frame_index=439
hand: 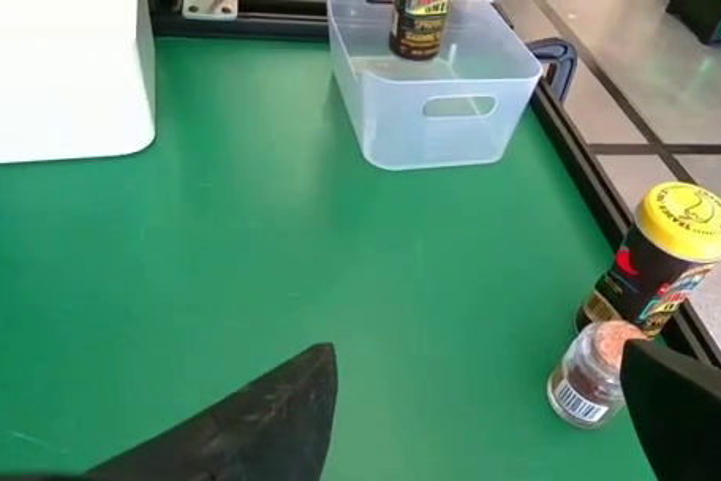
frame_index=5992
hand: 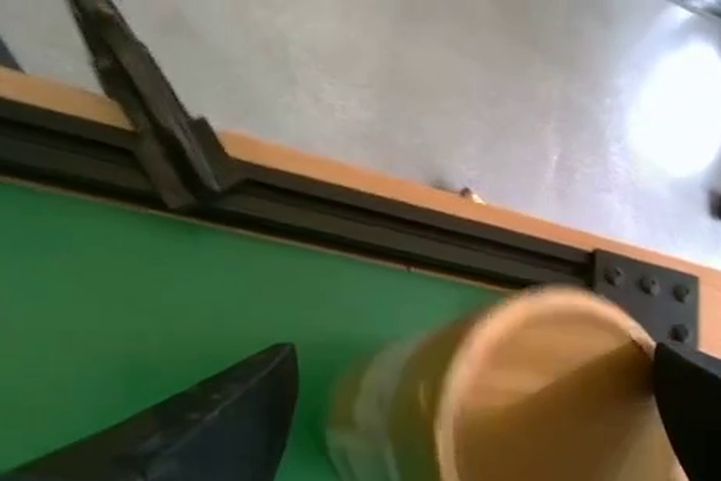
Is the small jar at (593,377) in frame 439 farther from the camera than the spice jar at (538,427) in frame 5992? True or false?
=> true
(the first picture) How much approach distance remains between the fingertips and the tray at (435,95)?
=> about 0.292 metres
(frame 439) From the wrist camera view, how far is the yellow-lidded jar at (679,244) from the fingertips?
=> about 0.184 metres
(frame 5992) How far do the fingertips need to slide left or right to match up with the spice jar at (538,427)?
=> 0.011 metres right
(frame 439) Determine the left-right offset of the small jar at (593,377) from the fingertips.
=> 0.075 metres right
